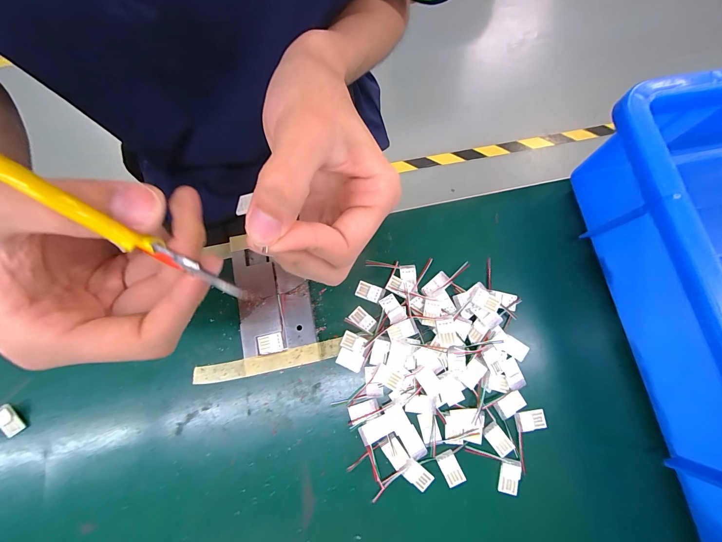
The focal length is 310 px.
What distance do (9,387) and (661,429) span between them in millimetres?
432

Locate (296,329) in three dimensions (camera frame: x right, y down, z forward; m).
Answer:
(-0.043, 0.040, 0.209)

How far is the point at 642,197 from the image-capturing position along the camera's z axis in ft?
0.553

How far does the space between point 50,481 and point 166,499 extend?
7.7cm

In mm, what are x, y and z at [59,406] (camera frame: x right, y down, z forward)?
(-205, 92, 210)

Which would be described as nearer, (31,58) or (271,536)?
(271,536)

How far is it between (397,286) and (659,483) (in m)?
0.205

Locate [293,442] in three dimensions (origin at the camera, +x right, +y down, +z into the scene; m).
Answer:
(-0.044, 0.112, 0.202)

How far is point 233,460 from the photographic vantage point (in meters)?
0.198

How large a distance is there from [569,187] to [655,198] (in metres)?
0.081

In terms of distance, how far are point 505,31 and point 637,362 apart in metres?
1.553

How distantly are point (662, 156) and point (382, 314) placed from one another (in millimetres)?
177

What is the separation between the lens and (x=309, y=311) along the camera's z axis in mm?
213

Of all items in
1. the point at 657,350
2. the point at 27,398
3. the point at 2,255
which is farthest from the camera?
the point at 27,398

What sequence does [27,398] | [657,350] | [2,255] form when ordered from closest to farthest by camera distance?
[2,255], [657,350], [27,398]

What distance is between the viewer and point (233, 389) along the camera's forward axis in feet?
0.689

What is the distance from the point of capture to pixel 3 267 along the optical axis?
0.386 ft

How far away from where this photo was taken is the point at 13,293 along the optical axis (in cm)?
12.0

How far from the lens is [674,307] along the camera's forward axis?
0.166 metres

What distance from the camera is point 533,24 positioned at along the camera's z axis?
1.275 meters

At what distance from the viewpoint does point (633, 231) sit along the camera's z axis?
0.600 ft

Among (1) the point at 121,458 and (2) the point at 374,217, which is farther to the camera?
(1) the point at 121,458
